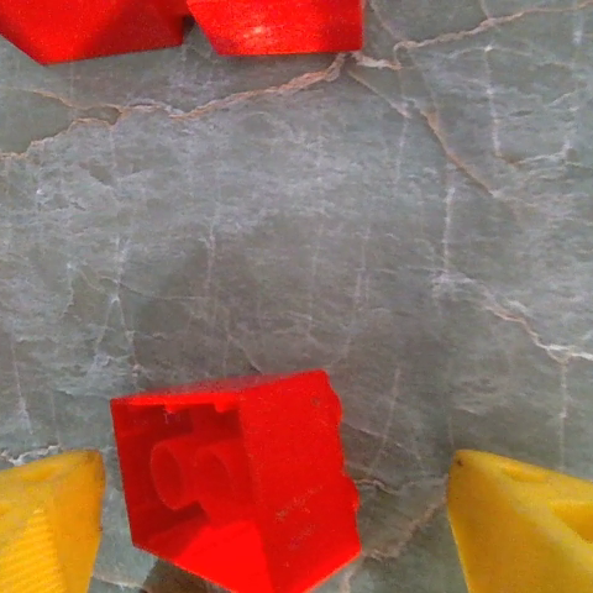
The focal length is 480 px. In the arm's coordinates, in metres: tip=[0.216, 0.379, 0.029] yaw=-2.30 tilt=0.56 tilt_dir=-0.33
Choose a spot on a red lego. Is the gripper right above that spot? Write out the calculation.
Red lego: at (235, 476)
Going straight down, the gripper lands at: (277, 474)
Offset right in the picture ≈ -0.005 m
Offset up in the picture ≈ 0.004 m
Picture right, in the arm's axes = (cos(yaw), sin(yaw)) = (cos(-2.30), sin(-2.30)) = (-0.666, -0.746)
Picture up, in the arm's axes = (-sin(yaw), cos(yaw)) = (0.746, -0.666)
Move = offset right * picture right + offset up * picture up = -0.005 * (-0.666, -0.746) + 0.004 * (0.746, -0.666) = (0.006, 0.001) m
Target = tip + move = (0.216, 0.379) + (0.006, 0.001) = (0.222, 0.380) m
Length of the move = sqrt(0.006^2 + 0.001^2) = 0.006 m
Lined up (within 0.02 m)? 0.006 < 0.02, so yes
